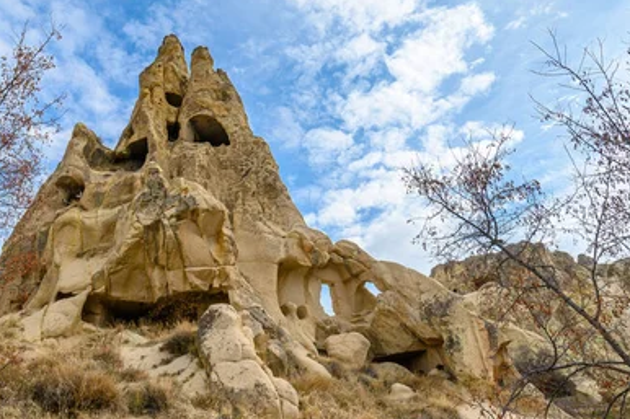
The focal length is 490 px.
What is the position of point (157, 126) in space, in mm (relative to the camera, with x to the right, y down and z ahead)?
(-7559, -3970, 22783)

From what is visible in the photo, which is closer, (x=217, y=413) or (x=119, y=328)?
(x=217, y=413)

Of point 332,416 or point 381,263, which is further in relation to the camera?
point 381,263

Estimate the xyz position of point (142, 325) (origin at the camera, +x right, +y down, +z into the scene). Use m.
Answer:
(-5.29, 3.57, 14.26)

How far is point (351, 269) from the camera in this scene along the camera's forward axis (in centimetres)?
2109

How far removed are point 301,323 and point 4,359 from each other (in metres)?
11.2

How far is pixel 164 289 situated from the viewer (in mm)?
14332

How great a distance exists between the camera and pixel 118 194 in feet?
58.1

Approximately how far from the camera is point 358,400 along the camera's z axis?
11.5 m

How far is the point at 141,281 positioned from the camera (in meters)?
14.5

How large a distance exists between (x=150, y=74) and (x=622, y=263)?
24158mm

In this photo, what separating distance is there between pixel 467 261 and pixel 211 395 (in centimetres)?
491

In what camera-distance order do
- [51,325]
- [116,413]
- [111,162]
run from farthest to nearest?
[111,162], [51,325], [116,413]

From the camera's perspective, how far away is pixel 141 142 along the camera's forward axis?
2299 centimetres

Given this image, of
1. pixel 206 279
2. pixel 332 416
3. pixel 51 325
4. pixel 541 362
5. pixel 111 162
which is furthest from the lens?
pixel 111 162

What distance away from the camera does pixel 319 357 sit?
1500 centimetres

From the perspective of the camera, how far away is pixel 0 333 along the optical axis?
1175 cm

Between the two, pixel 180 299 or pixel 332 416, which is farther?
pixel 180 299

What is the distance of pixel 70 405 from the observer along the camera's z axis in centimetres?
699

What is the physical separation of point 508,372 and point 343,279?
6964 millimetres

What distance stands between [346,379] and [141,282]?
267 inches

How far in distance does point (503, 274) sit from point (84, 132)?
70.8 feet

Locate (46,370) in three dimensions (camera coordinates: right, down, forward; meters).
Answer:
(-4.92, 2.97, 8.23)
